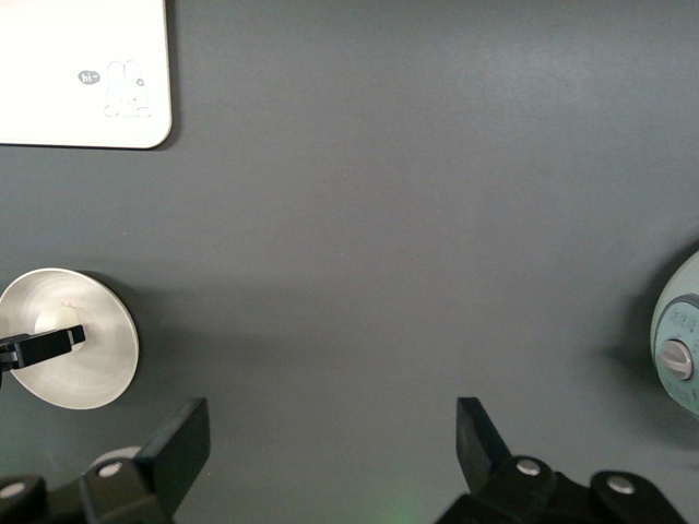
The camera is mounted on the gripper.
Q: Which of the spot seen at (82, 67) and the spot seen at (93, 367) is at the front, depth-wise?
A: the spot seen at (82, 67)
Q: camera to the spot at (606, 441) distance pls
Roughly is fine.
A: 54 centimeters
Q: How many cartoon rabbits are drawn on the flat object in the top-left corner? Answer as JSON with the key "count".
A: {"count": 1}
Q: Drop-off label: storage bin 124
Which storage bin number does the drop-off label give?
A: Bin 124
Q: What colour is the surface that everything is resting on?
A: The surface is grey.
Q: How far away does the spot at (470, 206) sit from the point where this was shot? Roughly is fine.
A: 49 centimeters
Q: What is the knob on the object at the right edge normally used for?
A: It is turned to choose or adjust a setting.
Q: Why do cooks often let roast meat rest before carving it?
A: Resting helps the meat keep more of its juices when it is cut.
